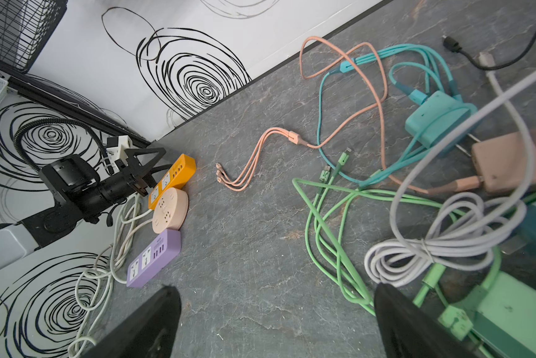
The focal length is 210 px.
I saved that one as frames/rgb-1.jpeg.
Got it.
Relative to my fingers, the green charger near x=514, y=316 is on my right.
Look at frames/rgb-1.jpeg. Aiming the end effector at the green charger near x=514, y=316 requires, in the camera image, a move down.
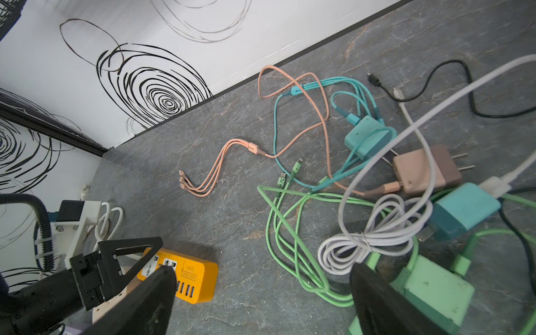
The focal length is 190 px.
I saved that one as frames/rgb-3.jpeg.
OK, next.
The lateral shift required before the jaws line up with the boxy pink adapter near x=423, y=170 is 16.8cm right.
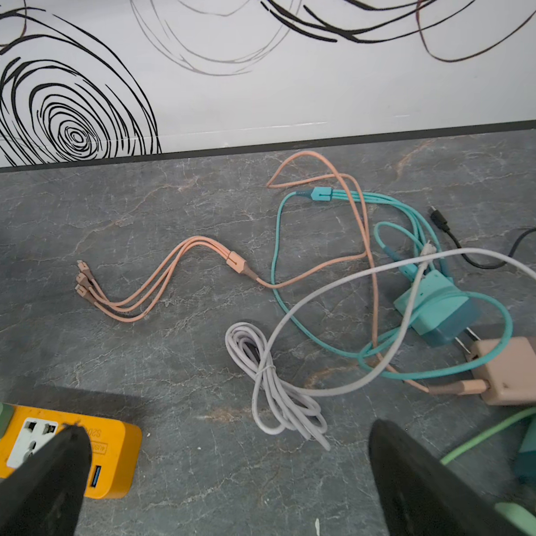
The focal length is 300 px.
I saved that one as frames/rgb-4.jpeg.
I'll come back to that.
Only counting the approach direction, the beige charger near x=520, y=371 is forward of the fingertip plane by 9.1cm.
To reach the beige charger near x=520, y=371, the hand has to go right.
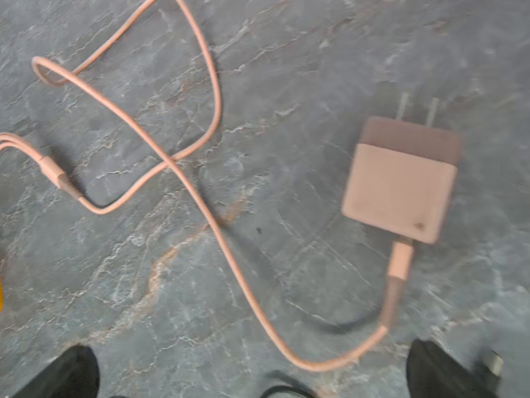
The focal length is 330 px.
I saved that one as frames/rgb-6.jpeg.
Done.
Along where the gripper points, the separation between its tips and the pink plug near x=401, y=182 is 6.3cm.
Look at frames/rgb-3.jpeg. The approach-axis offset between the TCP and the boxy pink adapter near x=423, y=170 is 10.5cm.
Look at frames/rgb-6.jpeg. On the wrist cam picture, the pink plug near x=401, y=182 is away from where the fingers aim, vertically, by 1.8cm up.
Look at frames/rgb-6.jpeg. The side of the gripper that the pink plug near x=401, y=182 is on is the right.
